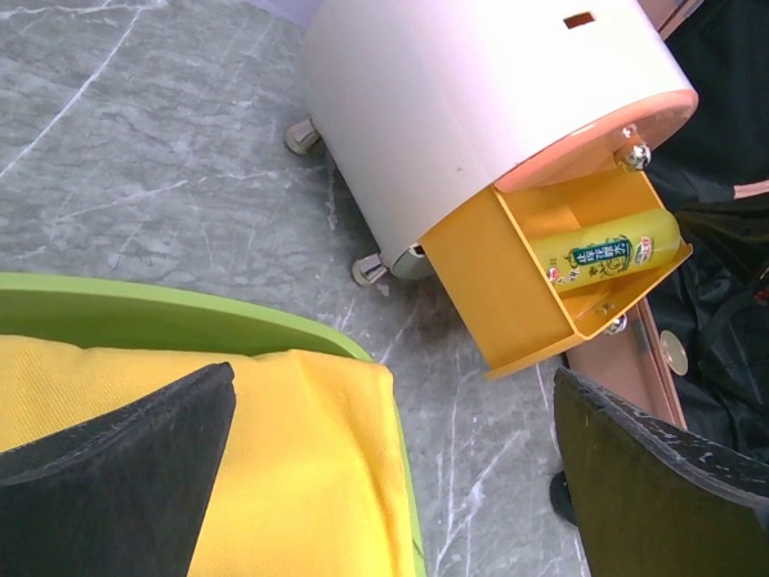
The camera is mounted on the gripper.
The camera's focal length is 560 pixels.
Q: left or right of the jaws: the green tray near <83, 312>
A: Left
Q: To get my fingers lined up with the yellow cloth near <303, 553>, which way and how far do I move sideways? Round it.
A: Left by 5 centimetres
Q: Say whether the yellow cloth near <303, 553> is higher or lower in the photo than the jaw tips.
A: Lower
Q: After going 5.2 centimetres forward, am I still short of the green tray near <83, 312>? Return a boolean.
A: True
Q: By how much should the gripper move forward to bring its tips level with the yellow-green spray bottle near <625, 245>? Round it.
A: Approximately 22 centimetres
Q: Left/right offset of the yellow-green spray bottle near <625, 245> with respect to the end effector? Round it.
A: Right by 16 centimetres
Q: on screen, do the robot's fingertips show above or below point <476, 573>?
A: Above
